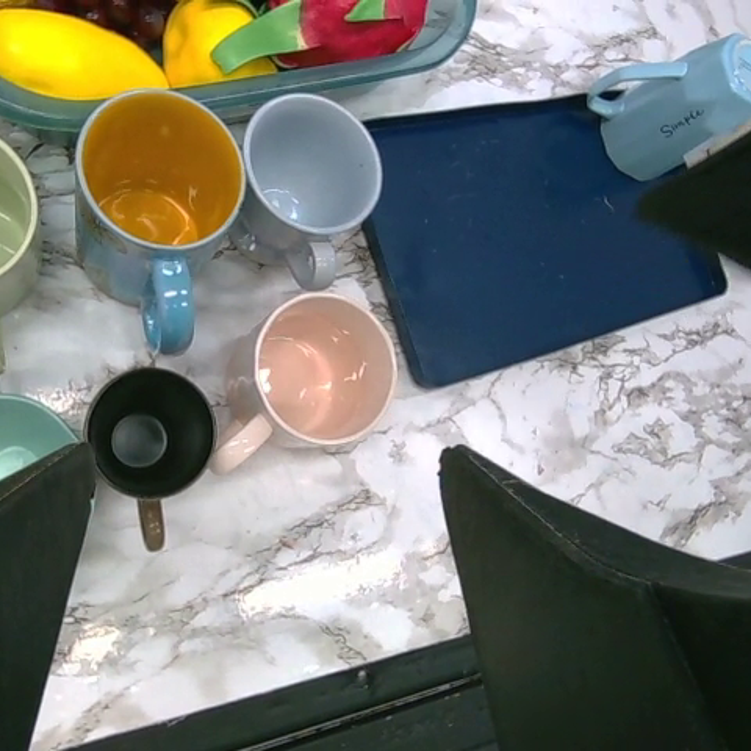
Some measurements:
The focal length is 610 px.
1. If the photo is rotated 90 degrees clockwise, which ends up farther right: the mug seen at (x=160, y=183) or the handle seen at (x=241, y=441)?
the mug
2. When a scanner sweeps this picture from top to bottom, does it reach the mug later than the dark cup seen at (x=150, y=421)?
no
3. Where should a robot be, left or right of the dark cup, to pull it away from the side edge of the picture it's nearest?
right
